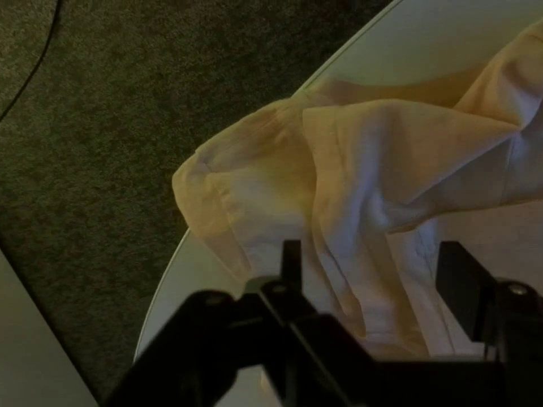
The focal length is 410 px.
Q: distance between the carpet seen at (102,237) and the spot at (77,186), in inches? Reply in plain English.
7.1 inches

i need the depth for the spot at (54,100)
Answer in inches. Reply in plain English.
I'd estimate 47.8 inches.

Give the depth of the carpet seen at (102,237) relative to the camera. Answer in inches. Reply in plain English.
Roughly 53.9 inches.

